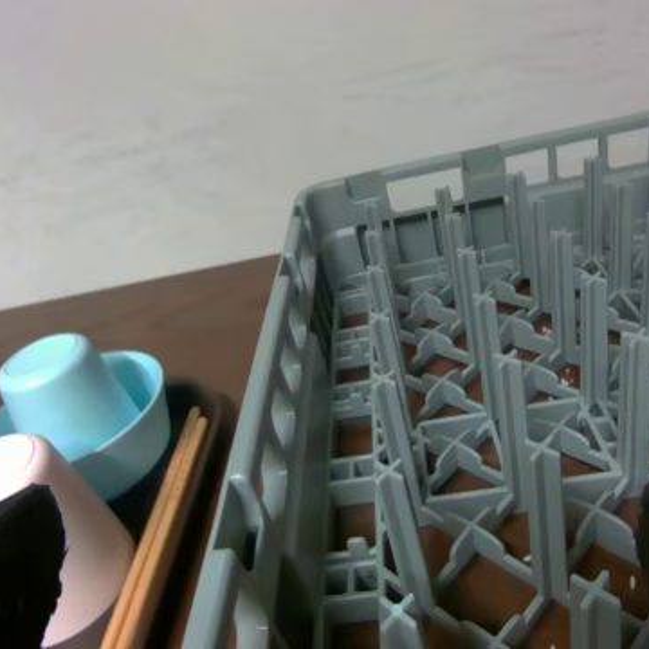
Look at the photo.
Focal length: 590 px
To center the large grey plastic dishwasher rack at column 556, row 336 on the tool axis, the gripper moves 5 in to the right and 4 in down.
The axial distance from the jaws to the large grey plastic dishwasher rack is 11 in.
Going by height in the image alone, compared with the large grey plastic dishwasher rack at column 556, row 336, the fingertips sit lower.
